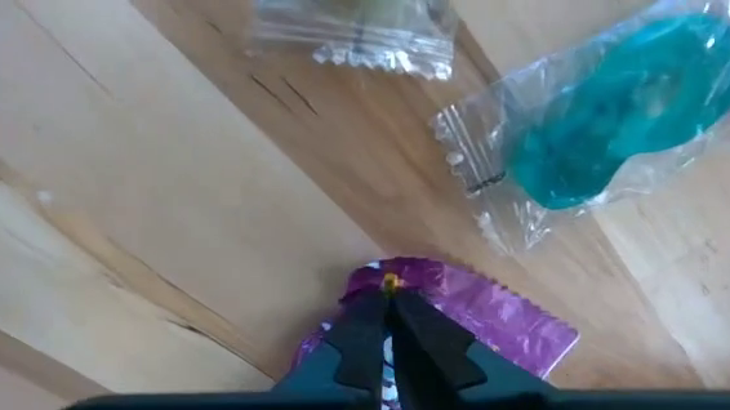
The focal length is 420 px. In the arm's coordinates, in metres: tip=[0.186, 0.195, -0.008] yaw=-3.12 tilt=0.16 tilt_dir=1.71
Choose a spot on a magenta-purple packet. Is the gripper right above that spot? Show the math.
Magenta-purple packet: pixel (498, 325)
Where the gripper would land: (390, 299)
Gap right in the picture ≈ 0.027 m
Gap up in the picture ≈ -0.005 m
Picture right, in the arm's axes = (cos(yaw), sin(yaw)) = (cos(-3.12), sin(-3.12)) = (-1.000, -0.022)
Picture up, in the arm's axes = (-sin(yaw), cos(yaw)) = (0.022, -1.000)
Move = gap right · picture right + gap up · picture up = 0.027 · (-1.000, -0.022) + (-0.005) · (0.022, -1.000) = (-0.027, 0.004) m
Goal = tip + move = (0.186, 0.195) + (-0.027, 0.004) = (0.159, 0.199) m
Length of the move = √((-0.027)² + 0.004²) = 0.027 m
Lined up (within 0.02 m)? 0.027 ≥ 0.02, so no
